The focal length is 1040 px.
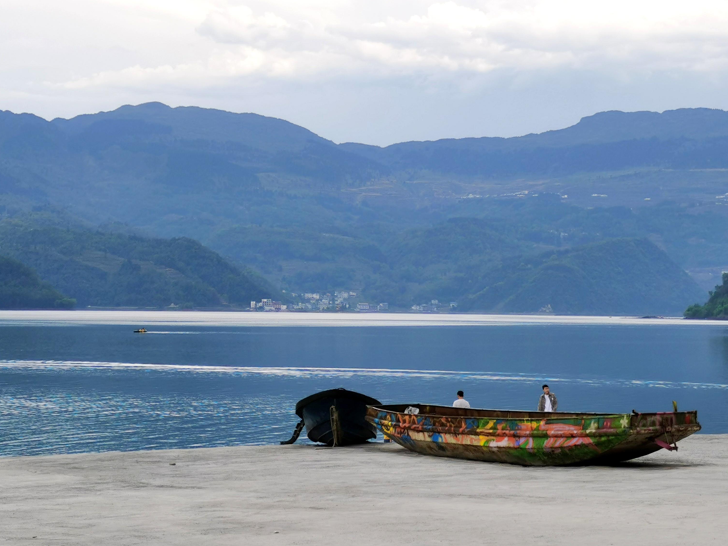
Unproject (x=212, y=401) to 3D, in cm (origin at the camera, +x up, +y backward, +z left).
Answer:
(-942, -7672, 1110)

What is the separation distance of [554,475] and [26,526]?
46.0 feet

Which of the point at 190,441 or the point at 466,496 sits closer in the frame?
the point at 466,496

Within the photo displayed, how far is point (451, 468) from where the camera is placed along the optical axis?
3155 centimetres

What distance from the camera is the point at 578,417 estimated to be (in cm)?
3150

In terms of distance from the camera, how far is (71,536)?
2023 cm

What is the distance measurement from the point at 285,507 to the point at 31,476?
11932mm

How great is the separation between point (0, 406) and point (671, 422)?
175 ft

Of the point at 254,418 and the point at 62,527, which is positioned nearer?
the point at 62,527

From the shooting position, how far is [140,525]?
21.5 metres

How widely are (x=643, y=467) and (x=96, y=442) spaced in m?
31.5

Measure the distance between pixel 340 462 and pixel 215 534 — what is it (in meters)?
15.0

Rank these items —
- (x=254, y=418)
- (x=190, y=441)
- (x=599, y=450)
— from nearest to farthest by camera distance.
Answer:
(x=599, y=450) → (x=190, y=441) → (x=254, y=418)

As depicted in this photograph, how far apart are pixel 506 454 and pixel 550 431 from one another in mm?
1809

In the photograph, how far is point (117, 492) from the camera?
2759 centimetres

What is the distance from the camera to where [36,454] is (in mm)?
48065

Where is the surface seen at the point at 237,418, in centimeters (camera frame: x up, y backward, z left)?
(-897, -6451, 778)

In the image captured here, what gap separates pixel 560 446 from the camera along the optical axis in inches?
1194

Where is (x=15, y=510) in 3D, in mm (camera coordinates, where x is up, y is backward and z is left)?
(-5441, -24001, 7968)

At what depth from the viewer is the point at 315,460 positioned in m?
35.9

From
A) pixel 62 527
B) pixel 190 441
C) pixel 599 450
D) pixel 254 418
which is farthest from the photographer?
pixel 254 418

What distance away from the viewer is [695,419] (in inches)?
1163

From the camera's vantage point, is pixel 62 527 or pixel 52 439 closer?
pixel 62 527
